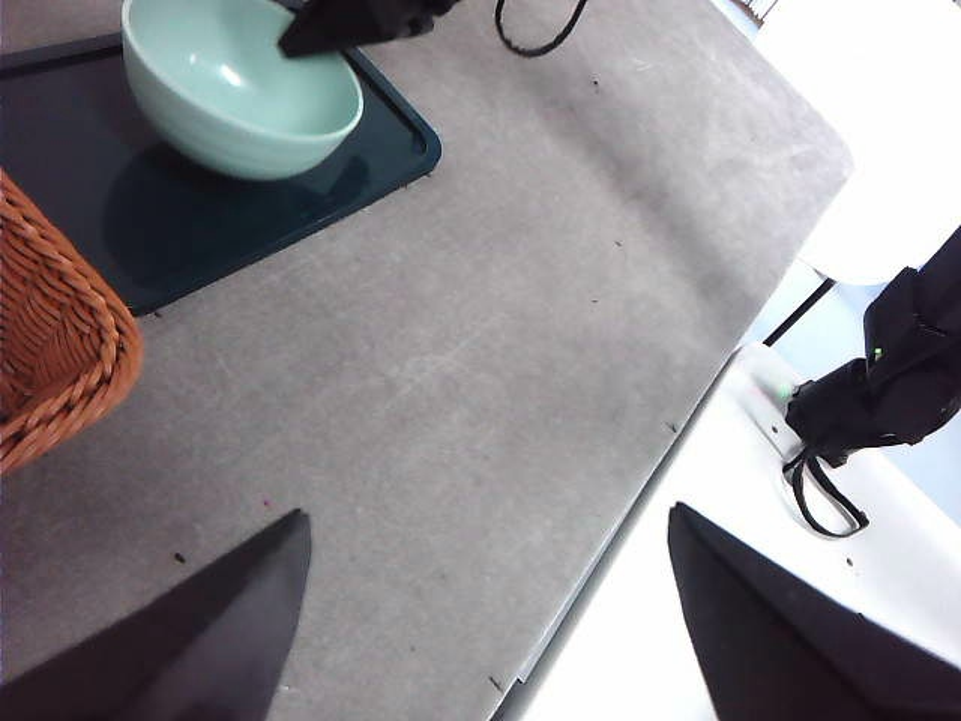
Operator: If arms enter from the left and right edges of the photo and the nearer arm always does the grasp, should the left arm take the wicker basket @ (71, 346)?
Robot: Yes
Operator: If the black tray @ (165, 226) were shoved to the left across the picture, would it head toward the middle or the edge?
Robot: The edge
